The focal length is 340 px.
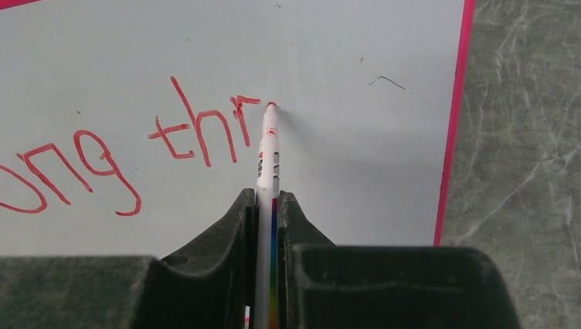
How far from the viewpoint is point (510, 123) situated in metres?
0.395

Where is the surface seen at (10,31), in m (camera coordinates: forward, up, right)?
(0.145, 0.060, -0.125)

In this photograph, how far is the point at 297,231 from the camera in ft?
0.321

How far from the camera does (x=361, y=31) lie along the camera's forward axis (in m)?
0.171

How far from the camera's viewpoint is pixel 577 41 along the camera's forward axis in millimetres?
421

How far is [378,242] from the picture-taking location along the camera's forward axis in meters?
0.281

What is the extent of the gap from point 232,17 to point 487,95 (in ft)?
1.189

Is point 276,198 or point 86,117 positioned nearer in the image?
point 276,198

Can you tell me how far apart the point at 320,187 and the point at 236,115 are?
79 millimetres

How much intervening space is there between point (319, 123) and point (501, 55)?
34.7 centimetres

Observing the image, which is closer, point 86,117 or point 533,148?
point 86,117

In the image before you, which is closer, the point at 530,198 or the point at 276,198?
the point at 276,198

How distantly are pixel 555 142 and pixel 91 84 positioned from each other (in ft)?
1.523

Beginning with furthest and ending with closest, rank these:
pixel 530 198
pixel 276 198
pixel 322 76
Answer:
pixel 530 198
pixel 322 76
pixel 276 198

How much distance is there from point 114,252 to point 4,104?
0.119m

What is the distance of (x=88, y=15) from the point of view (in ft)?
0.479

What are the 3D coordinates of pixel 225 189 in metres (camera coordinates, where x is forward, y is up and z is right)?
(0.219, -0.016, -0.042)

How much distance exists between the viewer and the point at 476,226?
0.367 metres

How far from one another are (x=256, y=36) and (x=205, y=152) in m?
0.075

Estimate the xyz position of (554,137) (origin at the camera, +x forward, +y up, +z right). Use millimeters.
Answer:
(391, 32, 306)

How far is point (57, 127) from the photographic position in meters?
0.176

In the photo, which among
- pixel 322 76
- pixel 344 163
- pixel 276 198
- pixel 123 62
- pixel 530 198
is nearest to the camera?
pixel 276 198

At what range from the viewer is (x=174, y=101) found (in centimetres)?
17.7
